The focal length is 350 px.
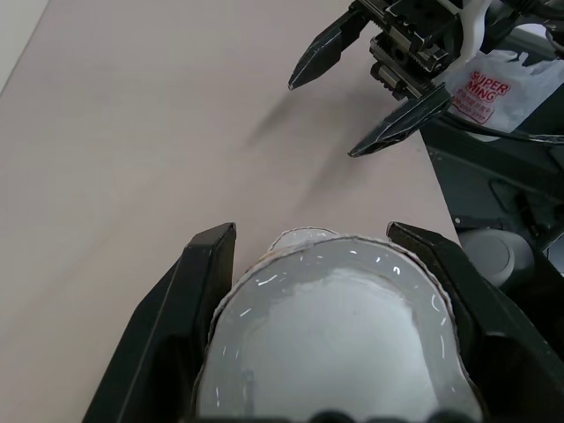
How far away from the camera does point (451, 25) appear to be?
0.617 ft

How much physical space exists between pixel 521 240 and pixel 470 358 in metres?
0.436

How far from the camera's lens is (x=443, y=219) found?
315 millimetres

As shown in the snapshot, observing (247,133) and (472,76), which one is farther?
(472,76)

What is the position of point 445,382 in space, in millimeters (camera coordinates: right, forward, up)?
(28, 60, -29)

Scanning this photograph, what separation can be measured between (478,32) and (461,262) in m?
0.175

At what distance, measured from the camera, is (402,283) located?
66mm

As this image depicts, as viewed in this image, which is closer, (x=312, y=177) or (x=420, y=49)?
(x=420, y=49)

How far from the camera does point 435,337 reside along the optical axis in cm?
6.2

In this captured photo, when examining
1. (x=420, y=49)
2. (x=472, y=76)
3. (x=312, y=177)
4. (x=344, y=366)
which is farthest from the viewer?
(x=472, y=76)

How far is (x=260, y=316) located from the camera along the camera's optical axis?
0.063 metres

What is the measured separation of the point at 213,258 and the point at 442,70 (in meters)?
0.194

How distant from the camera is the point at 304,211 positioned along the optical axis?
289 mm

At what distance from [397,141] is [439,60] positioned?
0.050 metres

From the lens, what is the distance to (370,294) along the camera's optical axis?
0.064m

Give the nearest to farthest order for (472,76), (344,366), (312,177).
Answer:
(344,366) < (312,177) < (472,76)

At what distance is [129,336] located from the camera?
61 mm

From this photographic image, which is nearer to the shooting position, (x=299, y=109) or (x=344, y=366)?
(x=344, y=366)

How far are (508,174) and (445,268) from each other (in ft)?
3.216

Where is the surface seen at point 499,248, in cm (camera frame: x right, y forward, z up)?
(25.8, 41.2, -4.3)

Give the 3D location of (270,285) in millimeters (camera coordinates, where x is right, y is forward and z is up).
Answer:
(-2, 65, -14)

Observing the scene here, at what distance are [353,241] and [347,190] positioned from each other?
24.4 centimetres

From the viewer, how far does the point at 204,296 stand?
6.6cm
